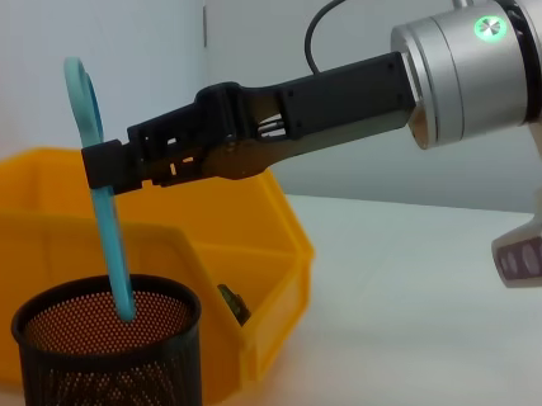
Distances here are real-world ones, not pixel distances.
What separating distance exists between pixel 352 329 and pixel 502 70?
26.8cm

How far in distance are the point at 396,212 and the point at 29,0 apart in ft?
1.369

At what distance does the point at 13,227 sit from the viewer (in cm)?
42.7

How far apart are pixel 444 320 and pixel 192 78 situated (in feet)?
1.373

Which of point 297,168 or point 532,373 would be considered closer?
point 532,373

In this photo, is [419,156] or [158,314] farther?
[419,156]

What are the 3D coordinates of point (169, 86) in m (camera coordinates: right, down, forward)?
(-0.105, -0.120, 0.791)

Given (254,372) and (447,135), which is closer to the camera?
(447,135)

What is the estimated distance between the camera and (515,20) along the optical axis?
12.76 inches

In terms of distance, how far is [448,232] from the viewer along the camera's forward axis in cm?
73.4

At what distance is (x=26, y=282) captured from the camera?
1.447ft

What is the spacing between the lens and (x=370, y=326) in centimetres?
55.1

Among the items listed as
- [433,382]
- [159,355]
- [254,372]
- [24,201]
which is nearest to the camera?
[159,355]

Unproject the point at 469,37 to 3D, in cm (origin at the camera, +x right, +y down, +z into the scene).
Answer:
(8.1, -6.8, 32.5)

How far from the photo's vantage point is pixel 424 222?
76.2cm

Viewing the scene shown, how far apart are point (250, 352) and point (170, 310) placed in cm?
6.3

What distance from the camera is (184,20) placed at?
31.88 inches

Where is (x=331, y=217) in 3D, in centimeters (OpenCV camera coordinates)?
(6.1, 1.5, 77.8)

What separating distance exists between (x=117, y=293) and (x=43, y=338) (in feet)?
0.130

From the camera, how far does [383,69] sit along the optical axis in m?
0.325

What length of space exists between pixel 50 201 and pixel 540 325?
360 millimetres

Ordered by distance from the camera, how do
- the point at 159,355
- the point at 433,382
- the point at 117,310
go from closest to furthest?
the point at 159,355 < the point at 117,310 < the point at 433,382

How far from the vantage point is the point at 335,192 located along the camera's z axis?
0.886 metres
